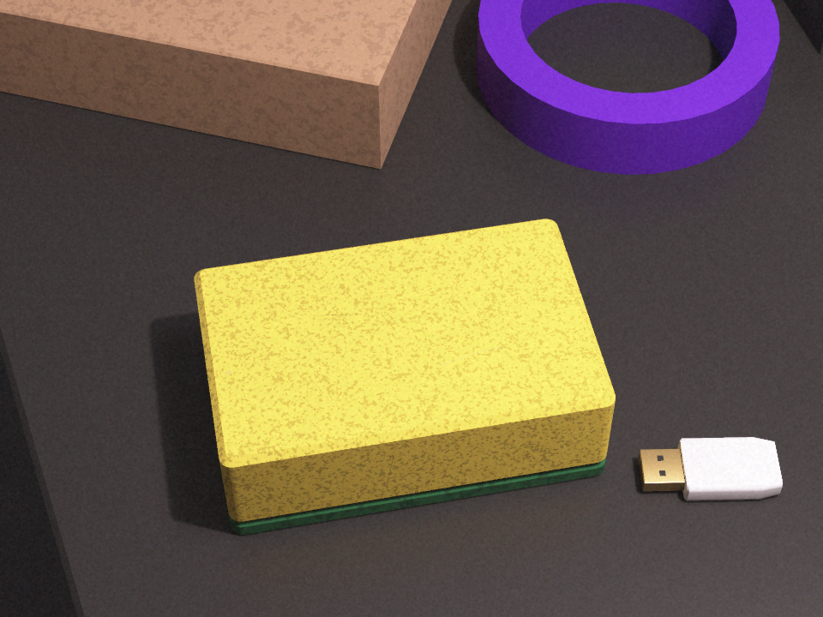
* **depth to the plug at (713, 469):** 45.9 cm
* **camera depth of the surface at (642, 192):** 54.0 cm
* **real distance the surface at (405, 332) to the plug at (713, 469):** 9.8 cm
